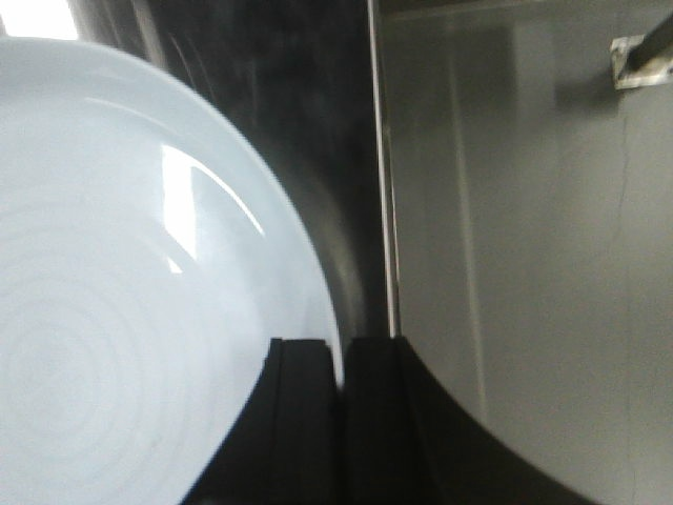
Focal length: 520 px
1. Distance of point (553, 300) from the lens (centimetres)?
It's about 93.5 cm away.
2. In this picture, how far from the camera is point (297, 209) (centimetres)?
The camera is 15.8 cm from point (297, 209).
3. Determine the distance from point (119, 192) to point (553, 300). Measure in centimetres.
I get 89.9 cm.
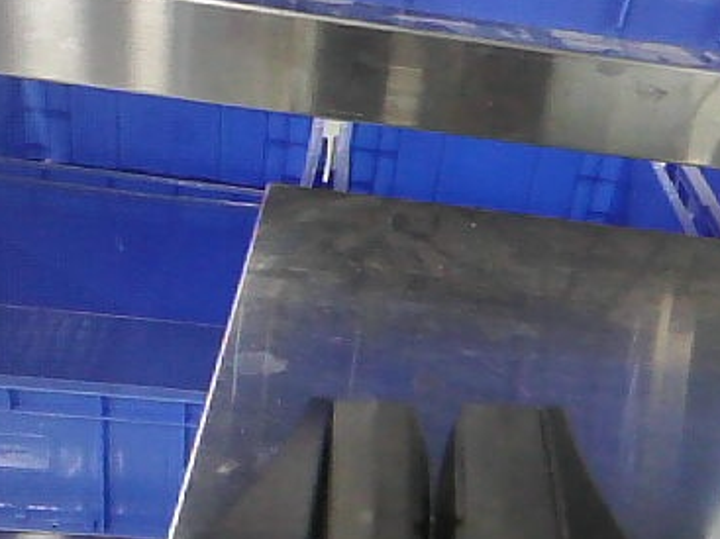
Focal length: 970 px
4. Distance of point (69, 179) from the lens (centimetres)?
It's about 105.6 cm away.
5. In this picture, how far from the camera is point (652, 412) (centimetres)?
The camera is 44.0 cm from point (652, 412).
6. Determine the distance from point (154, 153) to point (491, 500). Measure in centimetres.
I get 129.2 cm.
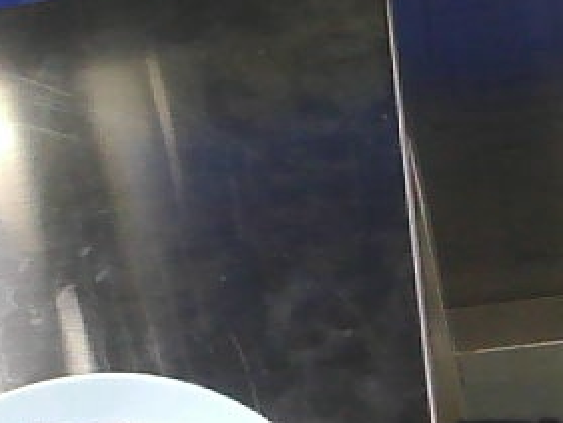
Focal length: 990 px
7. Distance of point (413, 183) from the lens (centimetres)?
It's about 35.7 cm away.
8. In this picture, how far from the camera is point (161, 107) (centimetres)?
The camera is 39.0 cm from point (161, 107).
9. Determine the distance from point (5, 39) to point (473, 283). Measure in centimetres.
I get 46.5 cm.
